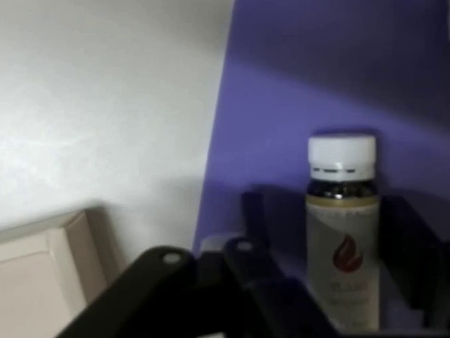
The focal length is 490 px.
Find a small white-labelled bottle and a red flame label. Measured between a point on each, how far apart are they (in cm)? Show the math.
Small white-labelled bottle: pixel (341, 201), depth ~ 15.4 cm
Red flame label: pixel (347, 259), depth ~ 15.4 cm
Gap in the image plane ~ 1.8 cm
Depth gap = 15.4 - 15.4 = 0.0 cm
Distance = sqrt(gap in the image plane**2 + depth gap**2) = sqrt(1.8**2 + 0.0**2) = 1.8 cm
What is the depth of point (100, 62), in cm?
16.8
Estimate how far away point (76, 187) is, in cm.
17.3
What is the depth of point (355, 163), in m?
0.153
